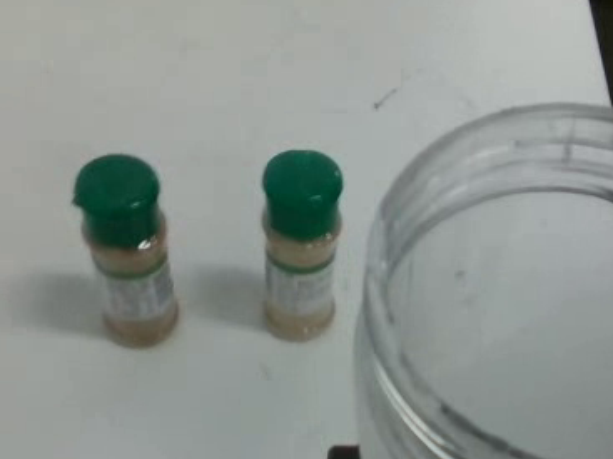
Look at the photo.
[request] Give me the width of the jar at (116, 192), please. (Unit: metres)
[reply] about 0.033 m
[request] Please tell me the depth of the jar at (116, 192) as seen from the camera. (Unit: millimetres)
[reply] about 431 mm
